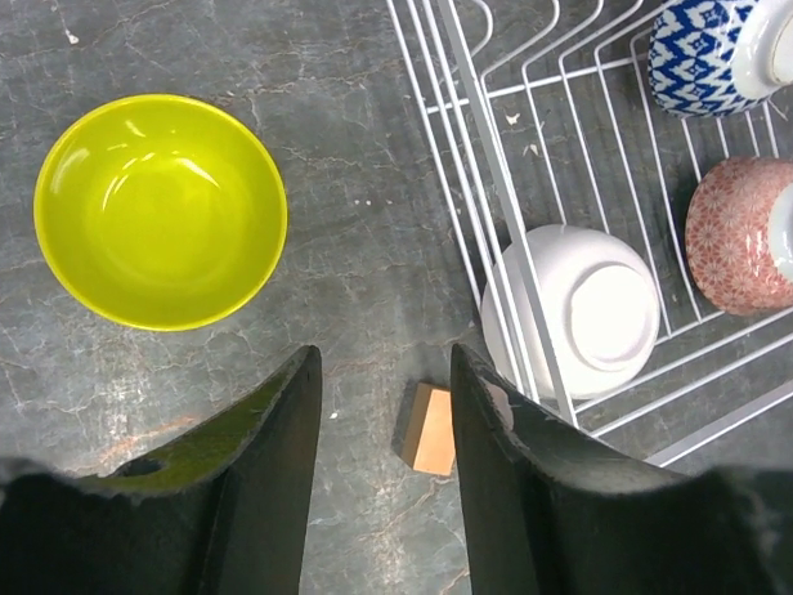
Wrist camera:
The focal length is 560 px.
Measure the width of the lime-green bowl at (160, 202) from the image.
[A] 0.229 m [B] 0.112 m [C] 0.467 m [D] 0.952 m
B
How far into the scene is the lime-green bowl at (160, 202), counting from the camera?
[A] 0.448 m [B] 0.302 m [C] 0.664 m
B
